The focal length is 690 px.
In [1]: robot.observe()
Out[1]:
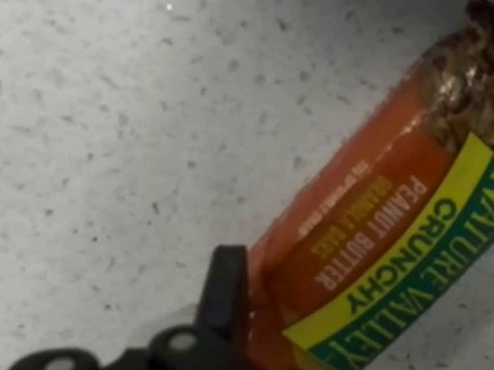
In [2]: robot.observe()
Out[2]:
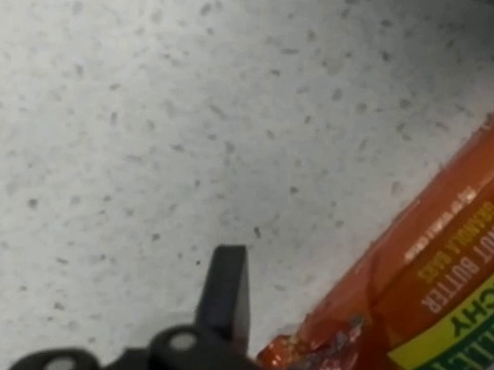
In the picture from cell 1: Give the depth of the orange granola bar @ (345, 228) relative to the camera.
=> About 16.5 centimeters.
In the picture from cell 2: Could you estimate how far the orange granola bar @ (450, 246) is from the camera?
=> About 16.6 centimeters.
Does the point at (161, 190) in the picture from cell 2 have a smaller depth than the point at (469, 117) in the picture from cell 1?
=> No.
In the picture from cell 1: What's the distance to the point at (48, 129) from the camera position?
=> About 17.6 centimeters.
